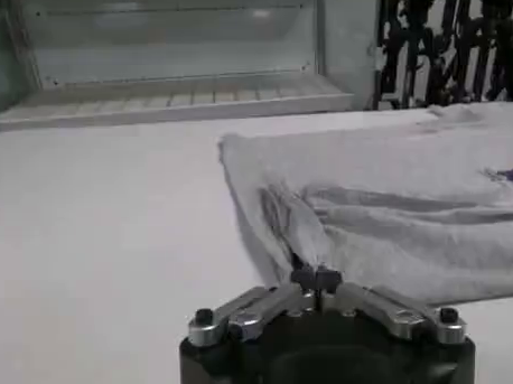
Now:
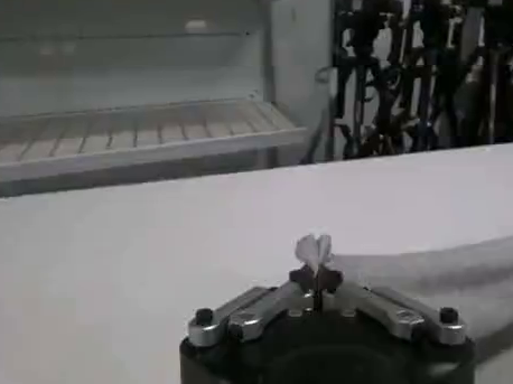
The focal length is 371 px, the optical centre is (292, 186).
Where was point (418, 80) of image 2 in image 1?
[474, 51]
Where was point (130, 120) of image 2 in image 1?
[189, 86]
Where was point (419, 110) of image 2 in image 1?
[475, 84]
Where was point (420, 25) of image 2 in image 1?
out of view
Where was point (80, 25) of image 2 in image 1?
out of view
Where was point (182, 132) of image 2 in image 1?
[234, 96]
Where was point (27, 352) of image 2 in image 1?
[91, 213]
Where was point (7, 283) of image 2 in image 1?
[79, 175]
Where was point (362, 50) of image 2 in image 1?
[415, 20]
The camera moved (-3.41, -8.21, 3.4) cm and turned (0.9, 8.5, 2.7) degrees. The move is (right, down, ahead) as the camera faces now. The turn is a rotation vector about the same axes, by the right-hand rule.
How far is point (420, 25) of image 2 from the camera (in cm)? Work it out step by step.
Same point in image 1: out of view, so can't triangulate
Estimated depth: about 120.1 cm
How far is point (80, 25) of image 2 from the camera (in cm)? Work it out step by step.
Same point in image 1: out of view, so can't triangulate
Estimated depth: about 101.5 cm
